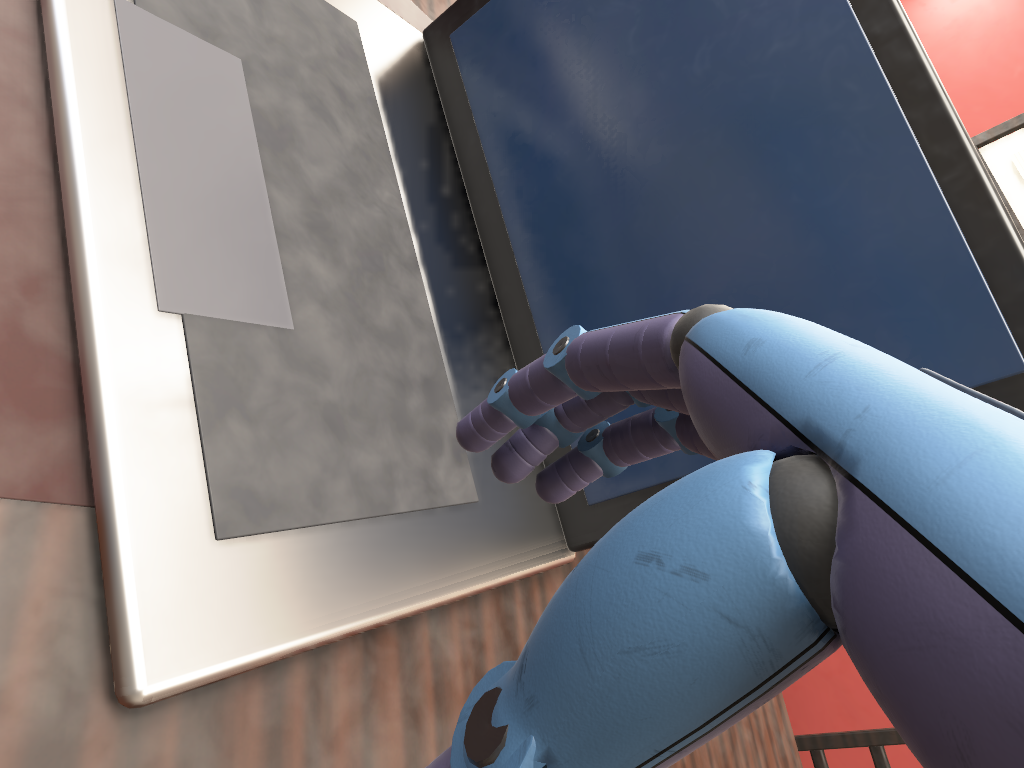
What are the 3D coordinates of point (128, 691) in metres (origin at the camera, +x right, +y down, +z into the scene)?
(-0.203, 0.163, 0.349)

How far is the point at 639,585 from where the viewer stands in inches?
3.37

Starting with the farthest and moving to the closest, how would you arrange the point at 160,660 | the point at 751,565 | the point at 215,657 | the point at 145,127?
1. the point at 145,127
2. the point at 215,657
3. the point at 160,660
4. the point at 751,565

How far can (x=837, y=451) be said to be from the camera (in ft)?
0.269

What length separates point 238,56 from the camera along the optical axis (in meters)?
0.587

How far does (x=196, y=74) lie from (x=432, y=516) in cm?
41.6

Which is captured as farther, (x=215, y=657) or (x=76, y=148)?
(x=76, y=148)

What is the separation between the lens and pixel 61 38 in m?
0.456

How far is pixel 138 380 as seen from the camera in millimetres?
410

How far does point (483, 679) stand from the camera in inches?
4.28

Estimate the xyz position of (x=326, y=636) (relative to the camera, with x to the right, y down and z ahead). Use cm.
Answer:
(-12.7, 17.3, 45.2)

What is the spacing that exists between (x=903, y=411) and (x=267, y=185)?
1.862 feet

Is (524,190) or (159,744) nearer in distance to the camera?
(159,744)

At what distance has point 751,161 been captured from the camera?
632 millimetres

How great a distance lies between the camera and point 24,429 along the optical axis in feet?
1.215

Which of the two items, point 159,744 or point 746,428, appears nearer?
point 746,428

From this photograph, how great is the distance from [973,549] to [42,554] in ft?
1.401

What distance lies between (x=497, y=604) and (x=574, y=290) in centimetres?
34.3

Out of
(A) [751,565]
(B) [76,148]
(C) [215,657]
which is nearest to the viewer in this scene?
(A) [751,565]

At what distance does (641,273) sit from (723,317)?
0.585 m

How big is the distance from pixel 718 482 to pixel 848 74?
64.0cm

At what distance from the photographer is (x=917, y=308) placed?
21.56 inches

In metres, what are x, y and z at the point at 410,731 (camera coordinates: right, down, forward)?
(-0.078, 0.267, 0.506)
